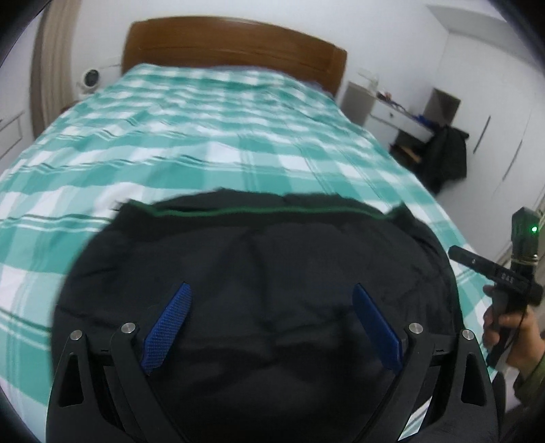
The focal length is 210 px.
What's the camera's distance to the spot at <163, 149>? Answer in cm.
The depth is 42.0 centimetres.

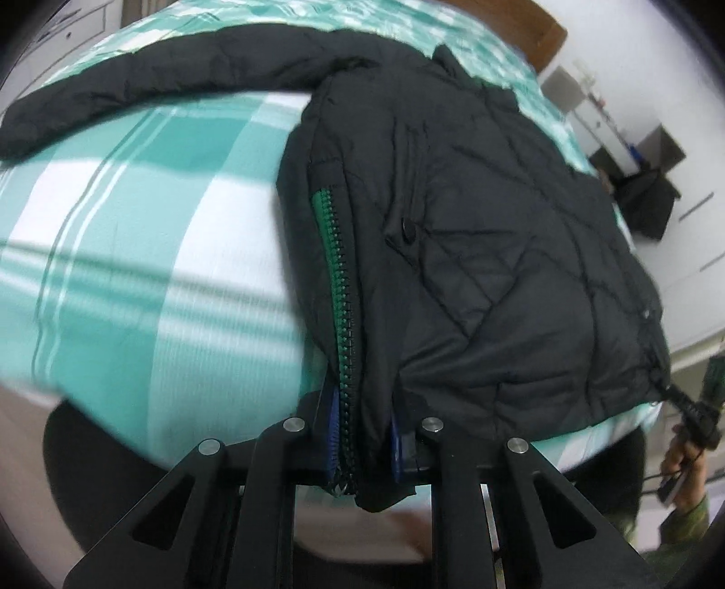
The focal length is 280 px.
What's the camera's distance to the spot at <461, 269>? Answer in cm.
The depth is 13.8 centimetres.

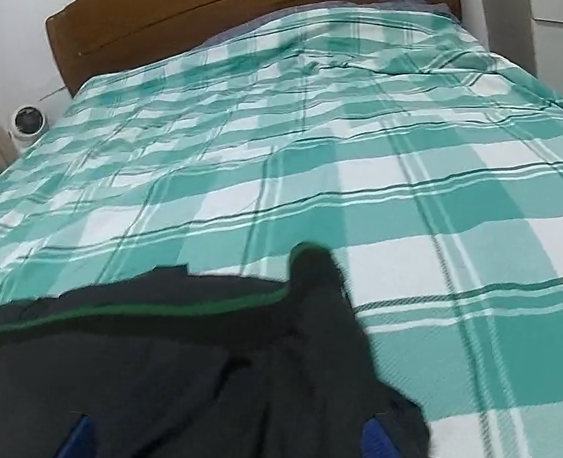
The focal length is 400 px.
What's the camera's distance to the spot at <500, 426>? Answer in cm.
The depth is 18.7 centimetres.

